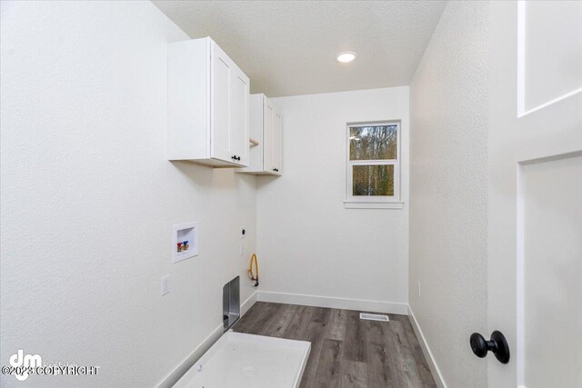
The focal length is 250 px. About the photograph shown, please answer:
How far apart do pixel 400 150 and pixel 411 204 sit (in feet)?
2.10

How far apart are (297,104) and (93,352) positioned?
9.35 feet

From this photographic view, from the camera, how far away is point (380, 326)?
2.52 metres

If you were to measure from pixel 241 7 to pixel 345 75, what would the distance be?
1.28m

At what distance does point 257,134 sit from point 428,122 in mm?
1542

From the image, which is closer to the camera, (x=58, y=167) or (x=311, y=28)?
(x=58, y=167)

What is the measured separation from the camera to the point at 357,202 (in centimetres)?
293

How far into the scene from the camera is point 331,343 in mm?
2236

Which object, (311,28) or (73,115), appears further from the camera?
(311,28)

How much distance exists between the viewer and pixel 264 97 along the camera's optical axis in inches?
101

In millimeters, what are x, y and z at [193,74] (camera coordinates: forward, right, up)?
(1629, -637, 782)

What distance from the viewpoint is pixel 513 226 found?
1.96ft

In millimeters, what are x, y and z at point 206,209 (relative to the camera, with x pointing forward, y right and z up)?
(2086, -702, -129)

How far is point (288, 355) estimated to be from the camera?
2.01 meters

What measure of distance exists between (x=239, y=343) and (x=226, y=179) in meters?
1.47

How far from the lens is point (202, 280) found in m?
2.04

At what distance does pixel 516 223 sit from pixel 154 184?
170cm

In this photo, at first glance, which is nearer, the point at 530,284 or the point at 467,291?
the point at 530,284

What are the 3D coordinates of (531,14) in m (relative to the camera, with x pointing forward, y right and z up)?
(0.54, 0.52, 0.39)

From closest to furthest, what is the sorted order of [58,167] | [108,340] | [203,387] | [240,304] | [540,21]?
1. [540,21]
2. [58,167]
3. [108,340]
4. [203,387]
5. [240,304]

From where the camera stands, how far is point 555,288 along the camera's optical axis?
492 mm

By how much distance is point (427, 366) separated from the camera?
1.92 metres

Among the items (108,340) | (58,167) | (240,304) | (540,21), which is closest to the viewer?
(540,21)
